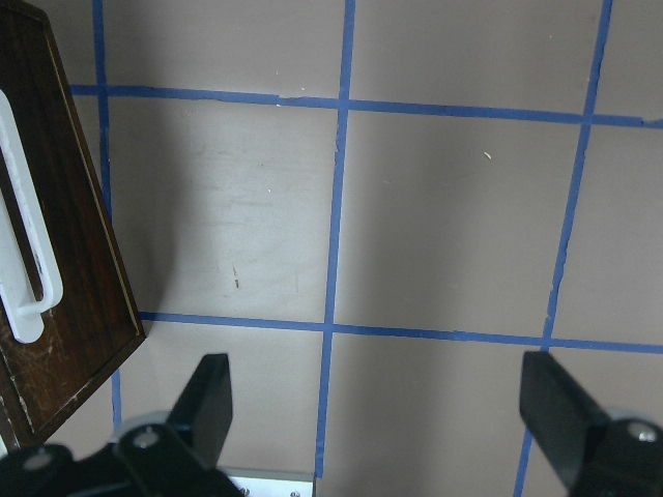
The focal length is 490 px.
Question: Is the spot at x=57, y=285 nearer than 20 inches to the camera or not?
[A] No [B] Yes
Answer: B

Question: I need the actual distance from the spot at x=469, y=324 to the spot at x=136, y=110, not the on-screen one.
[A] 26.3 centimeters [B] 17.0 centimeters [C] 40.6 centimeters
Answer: C

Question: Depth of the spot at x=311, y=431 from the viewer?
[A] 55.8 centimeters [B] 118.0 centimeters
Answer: A

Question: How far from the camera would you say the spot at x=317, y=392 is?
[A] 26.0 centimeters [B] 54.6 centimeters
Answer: B

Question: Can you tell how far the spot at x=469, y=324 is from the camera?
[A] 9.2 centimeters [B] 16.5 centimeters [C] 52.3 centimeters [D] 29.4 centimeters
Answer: C

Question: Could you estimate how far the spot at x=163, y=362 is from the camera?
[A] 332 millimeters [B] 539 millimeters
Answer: B

